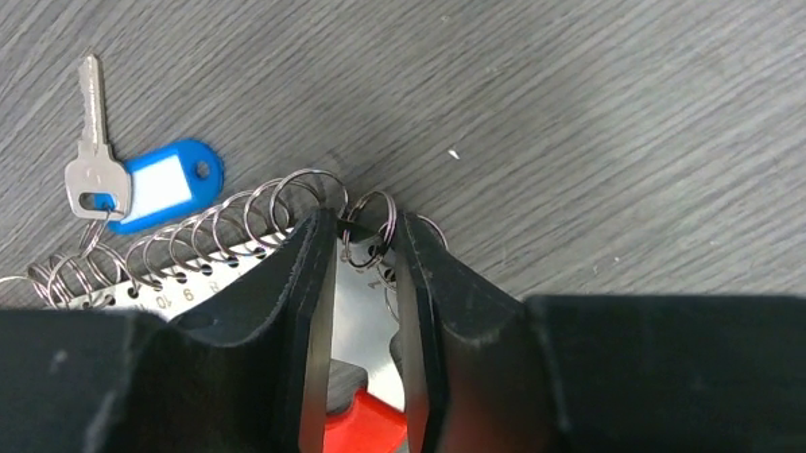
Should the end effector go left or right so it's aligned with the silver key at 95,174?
From what I can see, left.

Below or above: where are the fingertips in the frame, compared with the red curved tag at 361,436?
The fingertips appear above the red curved tag at 361,436 in the frame.

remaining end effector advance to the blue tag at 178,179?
About 1.7 centimeters, forward only.

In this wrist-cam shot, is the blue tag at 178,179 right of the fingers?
no

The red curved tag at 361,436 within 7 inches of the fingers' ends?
yes

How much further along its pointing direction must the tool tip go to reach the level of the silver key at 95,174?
2.5 centimeters or so.

